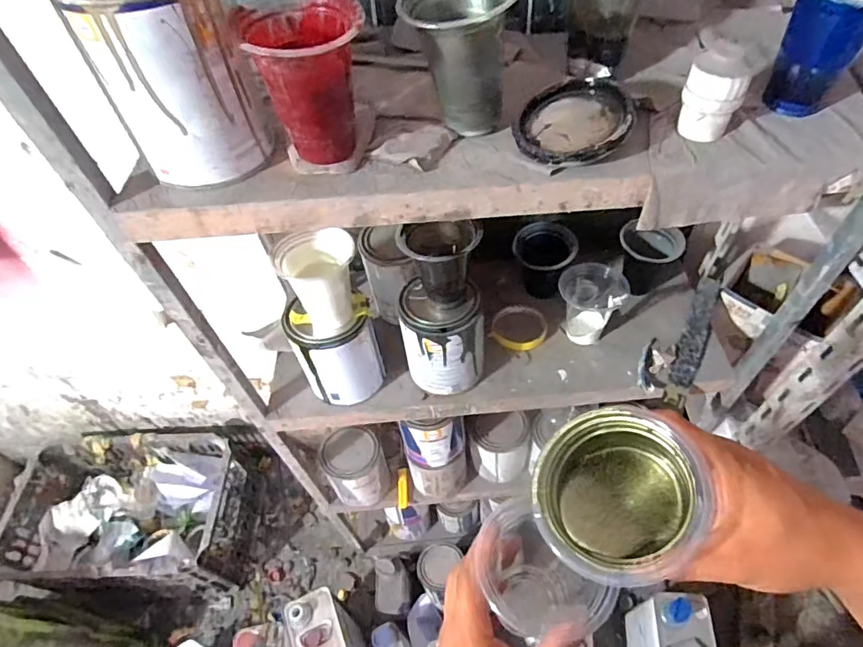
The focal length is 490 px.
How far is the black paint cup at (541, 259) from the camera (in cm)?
74.6
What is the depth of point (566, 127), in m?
0.40
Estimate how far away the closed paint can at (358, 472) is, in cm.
90.5
